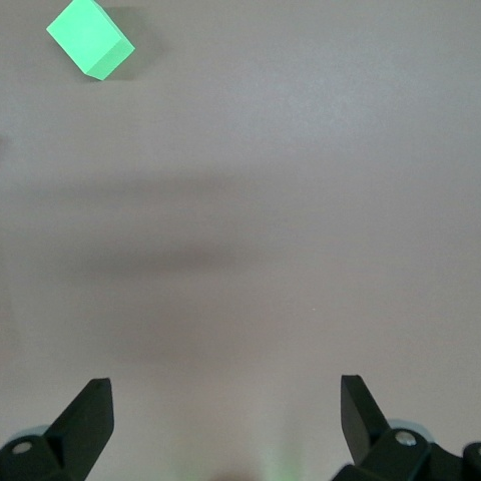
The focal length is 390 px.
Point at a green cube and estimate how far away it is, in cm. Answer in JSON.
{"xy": [84, 30], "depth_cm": 43.3}
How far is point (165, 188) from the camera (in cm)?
54.2
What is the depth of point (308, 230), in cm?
56.2
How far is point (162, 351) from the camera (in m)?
0.610
